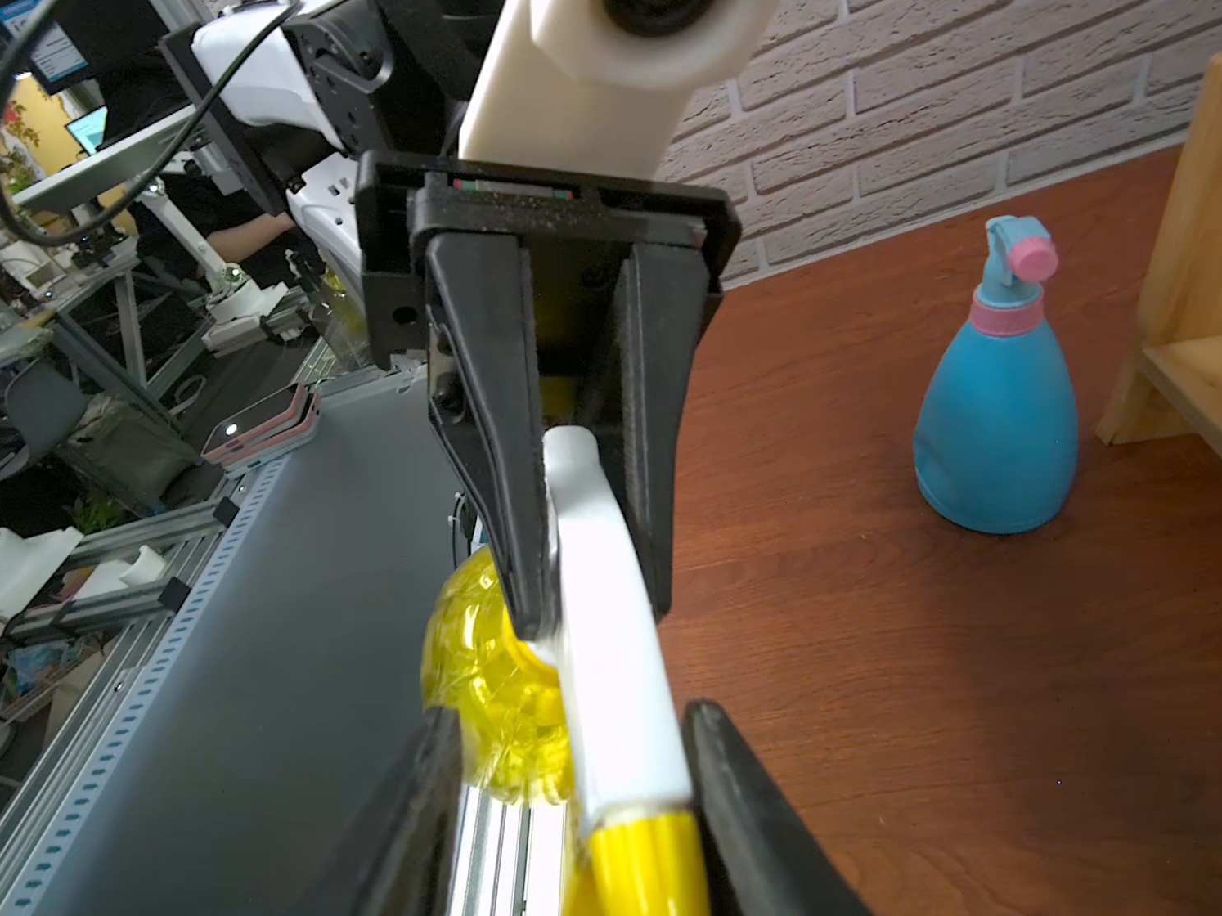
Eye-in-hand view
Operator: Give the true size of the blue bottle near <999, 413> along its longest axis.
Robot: 18.7 centimetres
